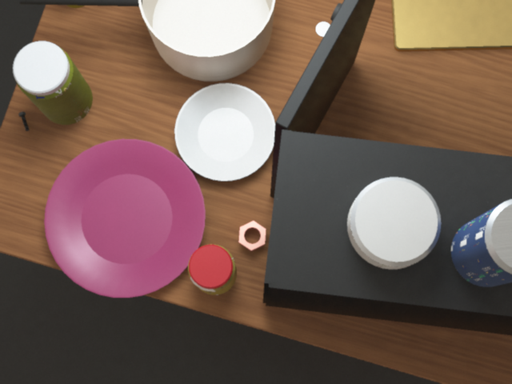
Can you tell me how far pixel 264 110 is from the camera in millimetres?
1177

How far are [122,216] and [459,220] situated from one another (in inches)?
22.65

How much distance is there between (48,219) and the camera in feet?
3.758

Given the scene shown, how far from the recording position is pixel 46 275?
6.174 feet

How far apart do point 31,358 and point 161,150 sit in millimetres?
913

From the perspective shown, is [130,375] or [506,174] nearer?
[506,174]

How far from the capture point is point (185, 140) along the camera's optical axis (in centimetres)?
117.3

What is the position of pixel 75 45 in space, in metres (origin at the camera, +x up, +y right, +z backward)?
(0.233, -0.287, -1.219)

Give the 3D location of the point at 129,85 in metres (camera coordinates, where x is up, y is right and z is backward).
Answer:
(0.168, -0.199, -1.206)

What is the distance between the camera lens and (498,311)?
0.734 m

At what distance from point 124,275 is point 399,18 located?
0.585 metres

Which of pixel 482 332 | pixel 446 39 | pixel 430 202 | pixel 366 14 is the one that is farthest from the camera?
pixel 446 39

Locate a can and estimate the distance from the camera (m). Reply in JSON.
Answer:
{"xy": [394, 223], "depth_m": 0.716}

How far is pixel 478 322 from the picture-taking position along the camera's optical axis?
890 mm

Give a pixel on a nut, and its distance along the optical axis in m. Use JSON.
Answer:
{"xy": [251, 226], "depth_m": 1.142}

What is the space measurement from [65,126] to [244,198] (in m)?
0.302

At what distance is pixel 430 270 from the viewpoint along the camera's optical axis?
742mm

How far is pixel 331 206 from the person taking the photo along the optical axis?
755 mm

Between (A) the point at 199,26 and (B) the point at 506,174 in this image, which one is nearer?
(B) the point at 506,174
